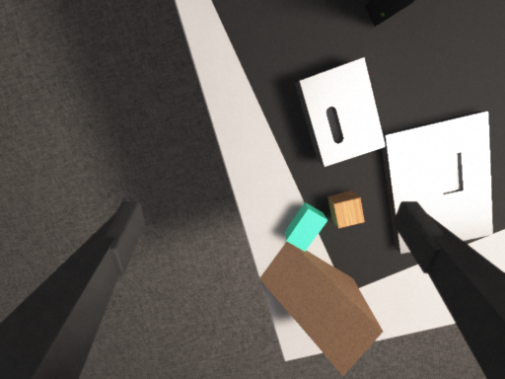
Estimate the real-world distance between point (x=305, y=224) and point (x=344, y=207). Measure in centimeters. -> 6 cm
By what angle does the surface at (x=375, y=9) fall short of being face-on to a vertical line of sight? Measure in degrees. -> 90°
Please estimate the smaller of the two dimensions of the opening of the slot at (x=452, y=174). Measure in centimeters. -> 3 cm
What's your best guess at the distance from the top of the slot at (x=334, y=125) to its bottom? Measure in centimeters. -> 2 cm
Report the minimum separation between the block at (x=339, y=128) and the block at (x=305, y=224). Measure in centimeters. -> 6 cm
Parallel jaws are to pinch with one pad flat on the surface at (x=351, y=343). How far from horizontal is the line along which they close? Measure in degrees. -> 46°
